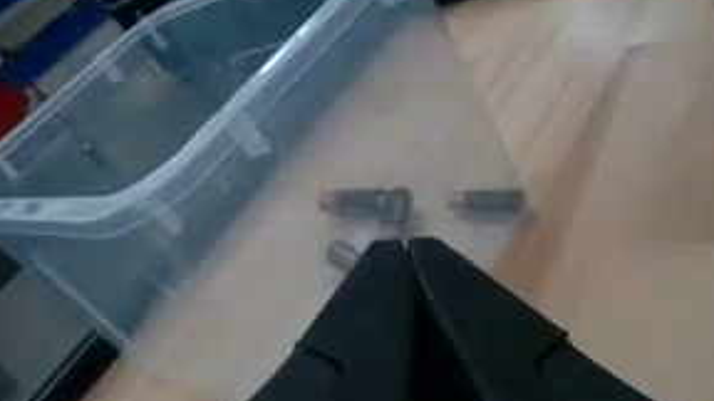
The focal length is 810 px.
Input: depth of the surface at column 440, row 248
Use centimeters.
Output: Estimated at 10.3 cm.
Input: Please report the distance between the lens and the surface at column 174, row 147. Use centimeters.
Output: It's 47.8 cm away.
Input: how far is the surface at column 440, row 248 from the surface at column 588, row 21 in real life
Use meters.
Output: Just about 0.437 m.
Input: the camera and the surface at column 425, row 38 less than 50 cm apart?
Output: yes
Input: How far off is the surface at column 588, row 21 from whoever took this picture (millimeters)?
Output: About 501 mm from the camera.
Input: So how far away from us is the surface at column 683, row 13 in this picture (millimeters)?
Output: The depth is 448 mm.
